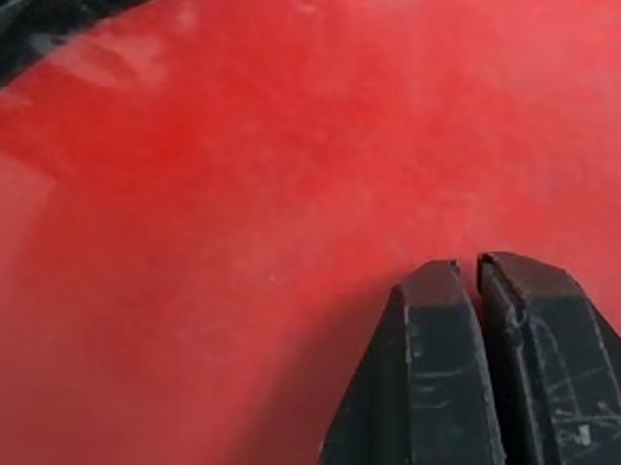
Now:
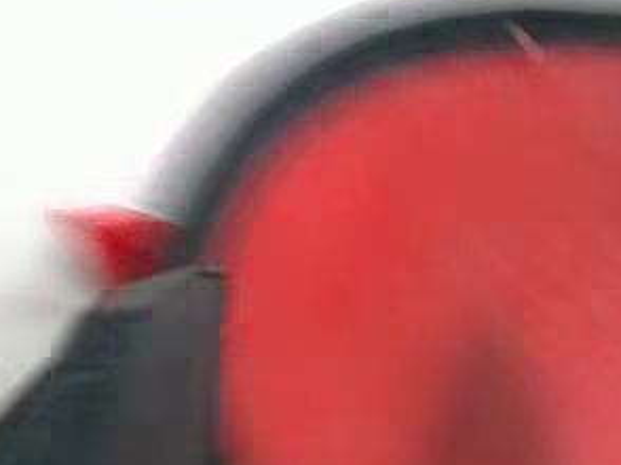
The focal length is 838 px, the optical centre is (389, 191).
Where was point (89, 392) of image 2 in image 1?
on the gripper
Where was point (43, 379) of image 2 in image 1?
on the gripper
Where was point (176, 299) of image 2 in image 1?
on the gripper
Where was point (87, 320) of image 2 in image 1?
on the gripper
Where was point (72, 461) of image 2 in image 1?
on the gripper
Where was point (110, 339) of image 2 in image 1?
on the gripper
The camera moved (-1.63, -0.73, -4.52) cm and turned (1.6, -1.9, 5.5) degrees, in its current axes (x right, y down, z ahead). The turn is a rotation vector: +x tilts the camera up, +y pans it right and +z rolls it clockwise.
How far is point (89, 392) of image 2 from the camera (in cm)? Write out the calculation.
Match in image 1: it moves with the camera, so can't triangulate
Depth ≈ 6.9 cm
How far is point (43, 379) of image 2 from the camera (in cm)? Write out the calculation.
Match in image 1: it moves with the camera, so can't triangulate
Depth ≈ 7.1 cm
